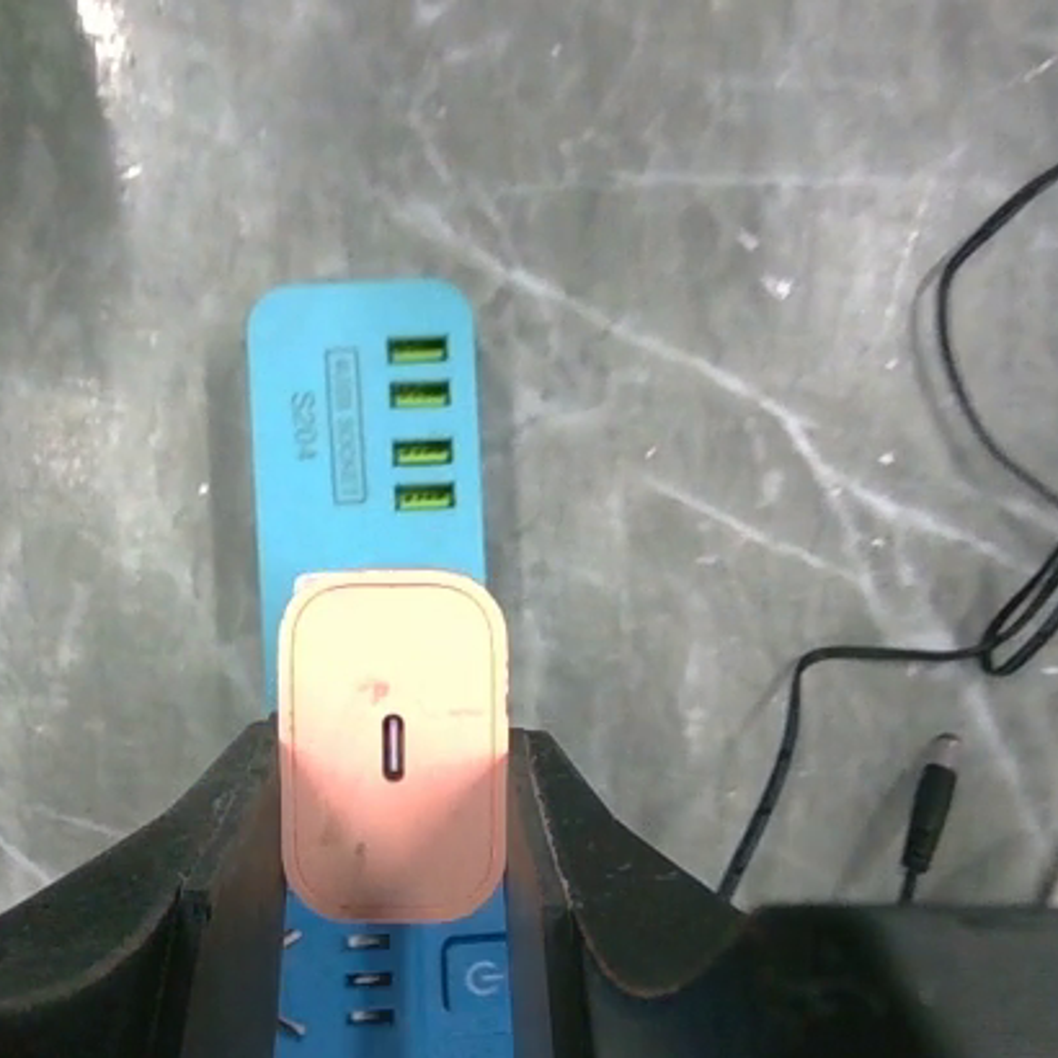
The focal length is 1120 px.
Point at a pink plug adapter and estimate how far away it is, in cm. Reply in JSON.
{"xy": [388, 633], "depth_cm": 13.4}
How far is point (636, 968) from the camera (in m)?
0.07
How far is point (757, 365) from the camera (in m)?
0.27
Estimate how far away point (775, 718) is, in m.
0.28
